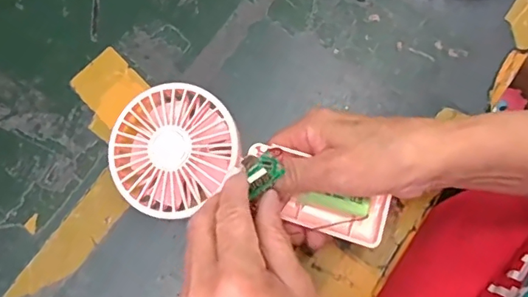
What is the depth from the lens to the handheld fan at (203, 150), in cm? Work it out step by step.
Edge pixels: (107, 159), (391, 198)
Real size across the view ≈ 18.5 cm
Size in the image = √((391 − 107)² + (198 − 159)²) = 287 px
Focal length ≈ 490 px
Distance = focal length × real size ÷ size in the image = 490 × 18.5 ÷ 287 = 31.6 cm
